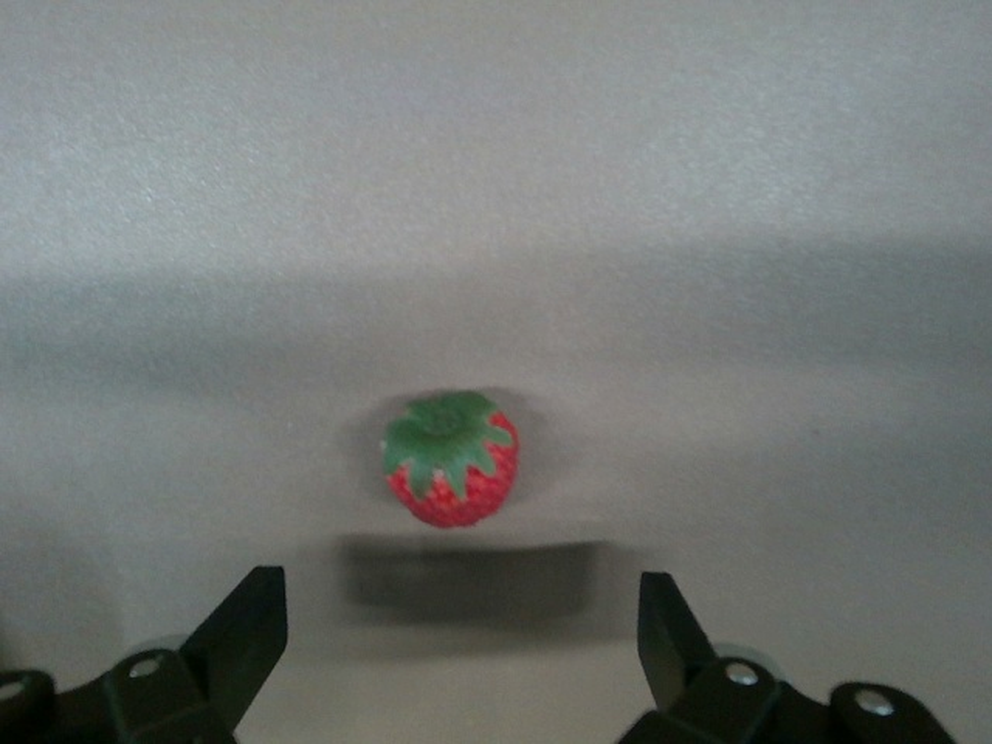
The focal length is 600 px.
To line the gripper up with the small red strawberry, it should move 1 mm left and 49 mm up.
